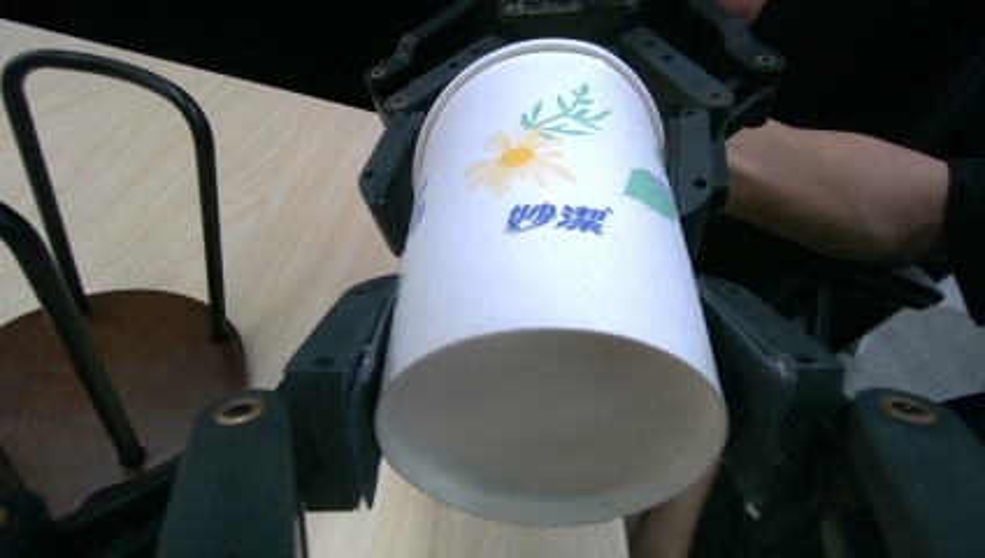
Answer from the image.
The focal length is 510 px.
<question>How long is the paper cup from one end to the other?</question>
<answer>9.1 cm</answer>
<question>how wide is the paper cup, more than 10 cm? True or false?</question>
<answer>false</answer>
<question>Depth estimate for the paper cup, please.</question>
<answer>6.8 cm</answer>
